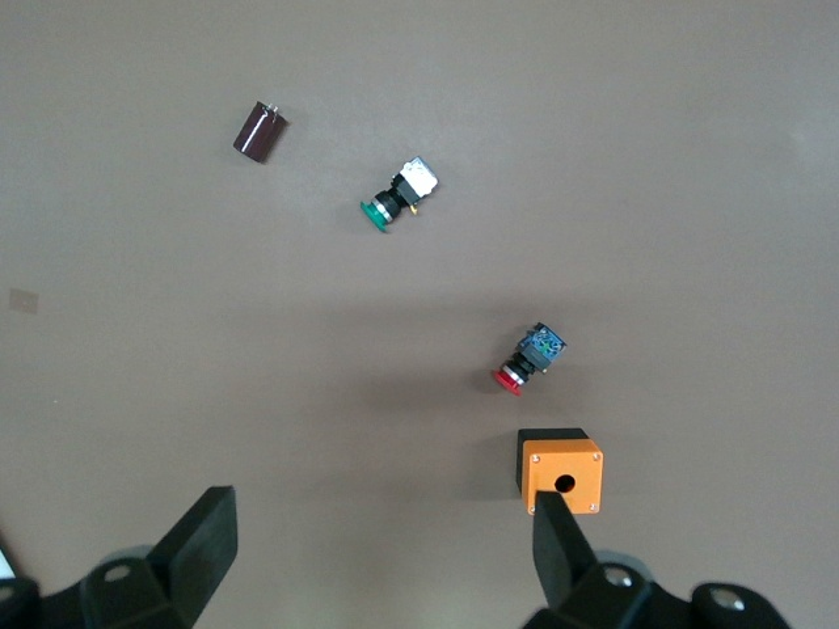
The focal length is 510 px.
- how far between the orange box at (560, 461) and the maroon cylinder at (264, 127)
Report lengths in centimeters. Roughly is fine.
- 45 centimeters
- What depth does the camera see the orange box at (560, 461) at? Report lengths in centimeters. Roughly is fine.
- 53 centimeters
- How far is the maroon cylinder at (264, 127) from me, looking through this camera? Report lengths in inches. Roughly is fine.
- 19 inches
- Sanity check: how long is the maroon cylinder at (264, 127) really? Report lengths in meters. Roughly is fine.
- 0.05 meters
